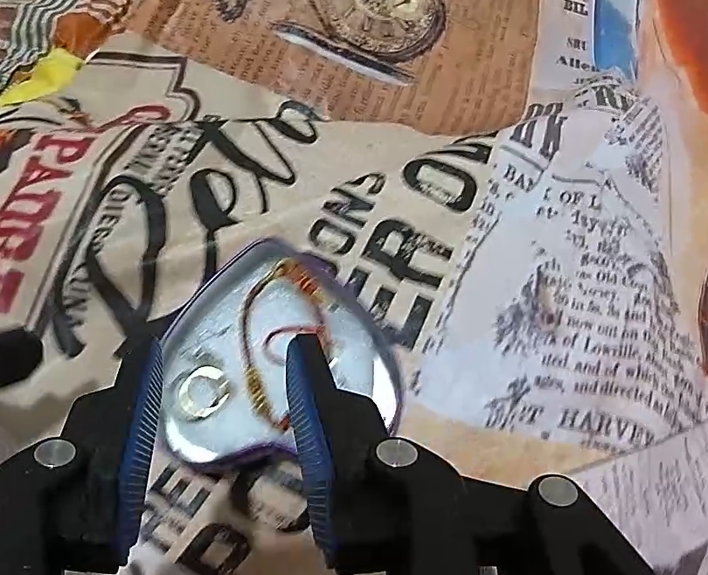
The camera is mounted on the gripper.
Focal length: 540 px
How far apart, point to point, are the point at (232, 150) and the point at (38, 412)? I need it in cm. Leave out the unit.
19.1
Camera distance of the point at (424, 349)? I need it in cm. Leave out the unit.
24.5
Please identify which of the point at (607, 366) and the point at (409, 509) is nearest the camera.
point at (409, 509)
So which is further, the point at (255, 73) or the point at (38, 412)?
point at (255, 73)
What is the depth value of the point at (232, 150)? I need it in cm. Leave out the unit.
31.7
